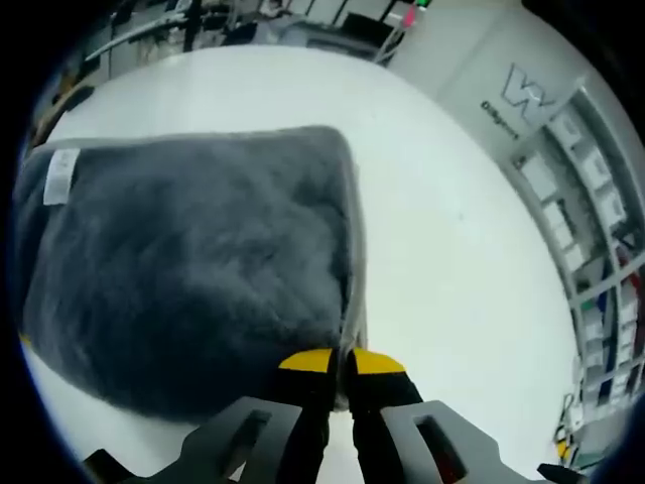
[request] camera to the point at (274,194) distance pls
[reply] It's 0.143 m away.
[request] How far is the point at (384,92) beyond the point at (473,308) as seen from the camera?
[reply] It's 0.233 m farther away.
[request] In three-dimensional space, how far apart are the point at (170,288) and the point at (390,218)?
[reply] About 0.187 m.
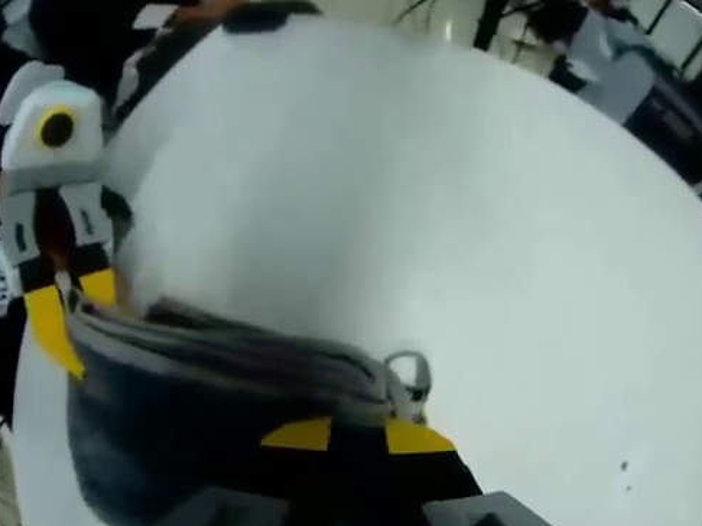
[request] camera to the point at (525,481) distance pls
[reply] It's 0.157 m away.
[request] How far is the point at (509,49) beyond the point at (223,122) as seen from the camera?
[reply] It's 1.496 m farther away.
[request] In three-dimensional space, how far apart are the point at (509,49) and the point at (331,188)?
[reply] About 2.574 m.
